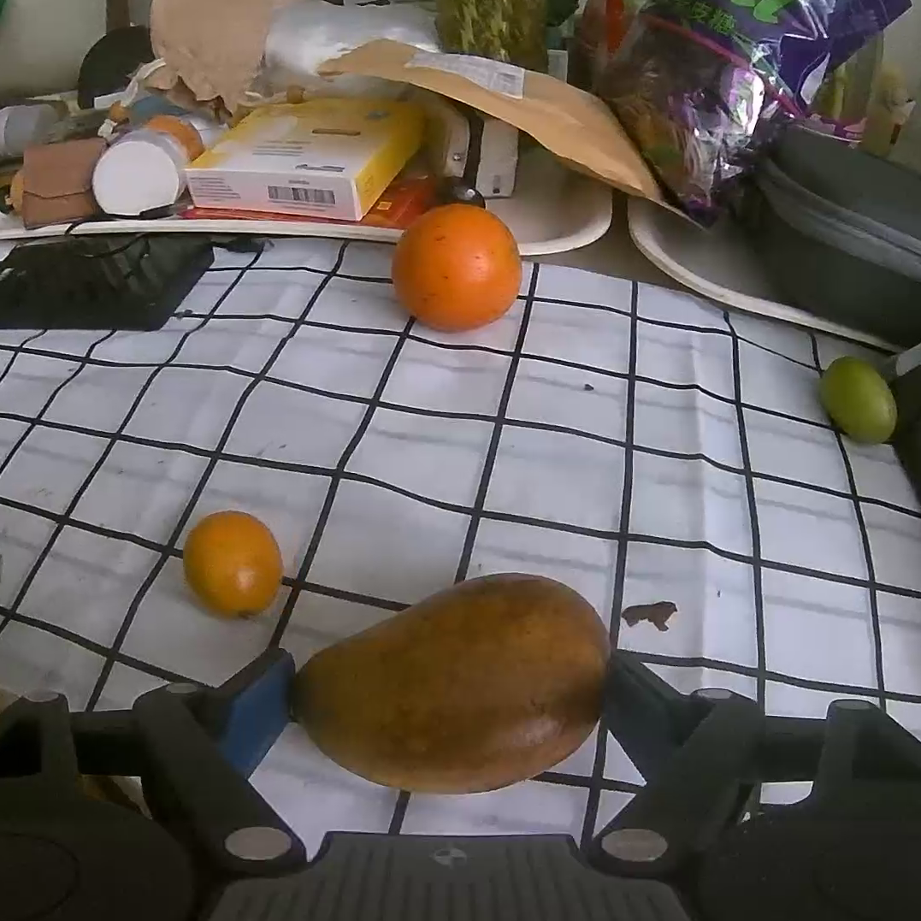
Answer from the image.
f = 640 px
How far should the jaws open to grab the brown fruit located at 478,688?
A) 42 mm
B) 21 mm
A
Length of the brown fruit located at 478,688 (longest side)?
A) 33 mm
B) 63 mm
B
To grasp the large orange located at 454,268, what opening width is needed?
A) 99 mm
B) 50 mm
B
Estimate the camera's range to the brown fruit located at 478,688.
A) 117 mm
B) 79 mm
A
